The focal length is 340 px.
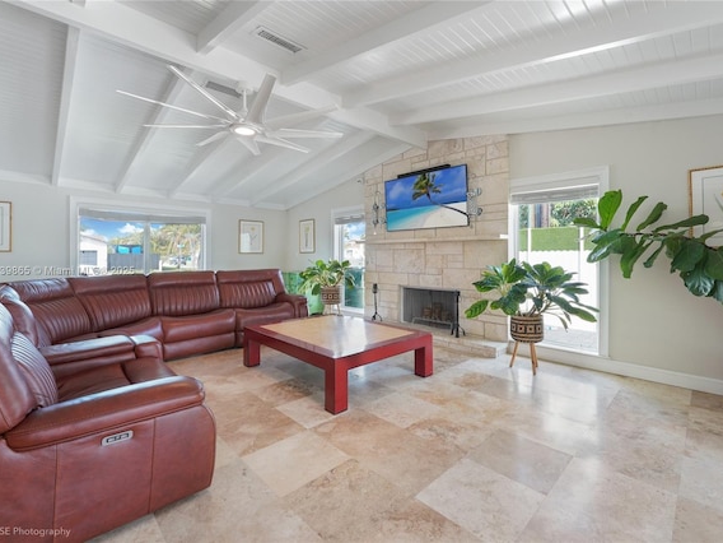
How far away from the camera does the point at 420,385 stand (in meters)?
3.10

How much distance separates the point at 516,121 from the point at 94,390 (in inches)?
179

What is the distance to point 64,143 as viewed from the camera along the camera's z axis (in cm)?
441

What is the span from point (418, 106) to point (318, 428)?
11.6 feet

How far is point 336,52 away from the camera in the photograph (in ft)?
9.32

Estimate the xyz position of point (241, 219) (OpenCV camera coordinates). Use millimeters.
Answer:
(-2546, -1104, 7427)

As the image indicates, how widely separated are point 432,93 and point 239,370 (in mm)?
3535

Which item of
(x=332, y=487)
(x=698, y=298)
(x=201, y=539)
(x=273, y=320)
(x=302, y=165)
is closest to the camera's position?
(x=201, y=539)

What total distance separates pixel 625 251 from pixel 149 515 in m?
3.65

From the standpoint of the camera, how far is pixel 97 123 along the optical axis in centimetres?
421

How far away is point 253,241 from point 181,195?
1.63 metres

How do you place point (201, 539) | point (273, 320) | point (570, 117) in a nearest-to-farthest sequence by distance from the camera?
1. point (201, 539)
2. point (570, 117)
3. point (273, 320)

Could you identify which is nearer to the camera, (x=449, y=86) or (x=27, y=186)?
(x=449, y=86)

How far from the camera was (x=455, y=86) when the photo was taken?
10.9ft

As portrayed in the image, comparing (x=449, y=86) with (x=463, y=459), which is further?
(x=449, y=86)

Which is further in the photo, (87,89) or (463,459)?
(87,89)

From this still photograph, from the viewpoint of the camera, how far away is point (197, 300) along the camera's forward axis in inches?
182

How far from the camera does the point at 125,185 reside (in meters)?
5.88

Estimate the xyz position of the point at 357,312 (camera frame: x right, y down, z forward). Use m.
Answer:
(-0.06, 0.78, 6.43)

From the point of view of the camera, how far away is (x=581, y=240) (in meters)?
3.52

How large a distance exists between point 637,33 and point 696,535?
279 centimetres

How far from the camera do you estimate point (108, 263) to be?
20.4ft

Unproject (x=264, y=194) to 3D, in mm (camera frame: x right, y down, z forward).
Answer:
(-1972, -1581, 7093)
